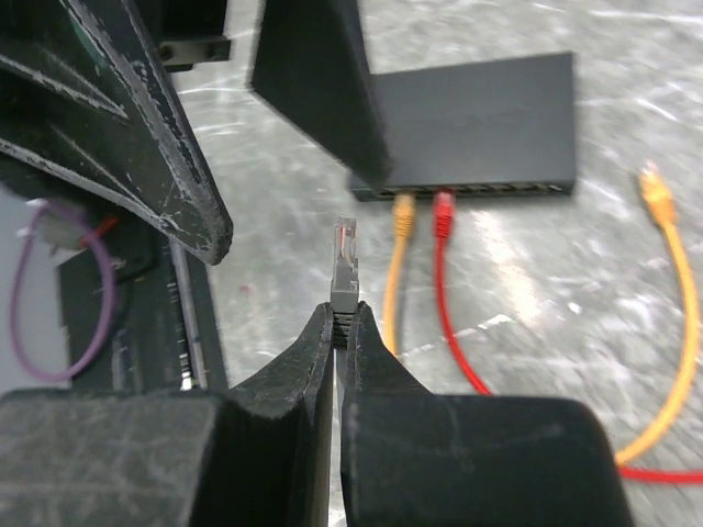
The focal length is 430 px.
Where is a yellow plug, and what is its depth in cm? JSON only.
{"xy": [657, 197], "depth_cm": 27.3}
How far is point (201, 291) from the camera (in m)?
0.370
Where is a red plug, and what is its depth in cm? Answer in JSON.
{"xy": [443, 208], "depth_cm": 30.3}
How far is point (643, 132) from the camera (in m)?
0.293
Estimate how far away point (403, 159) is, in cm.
31.5
